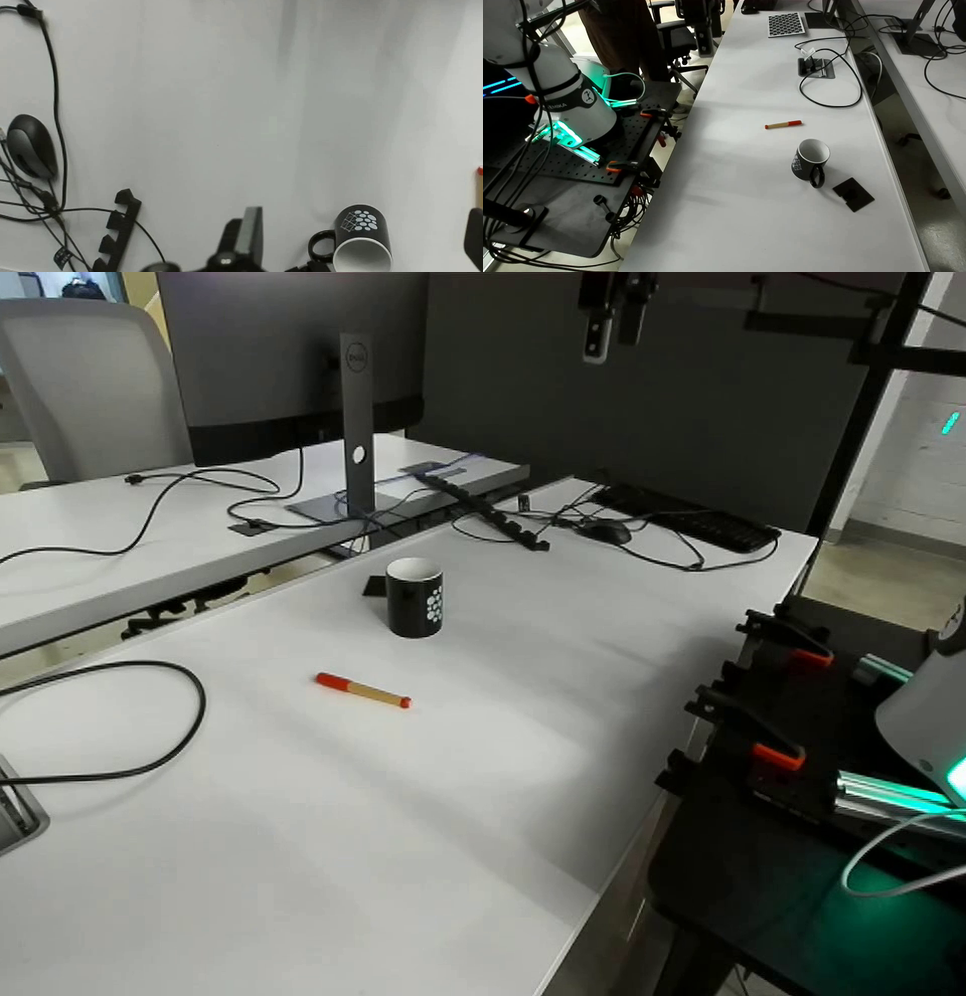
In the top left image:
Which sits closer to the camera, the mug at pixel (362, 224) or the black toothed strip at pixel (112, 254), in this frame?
mug
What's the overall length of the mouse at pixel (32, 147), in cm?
11.3
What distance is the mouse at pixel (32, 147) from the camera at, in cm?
62.5
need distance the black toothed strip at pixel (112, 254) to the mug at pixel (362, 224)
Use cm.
49.0
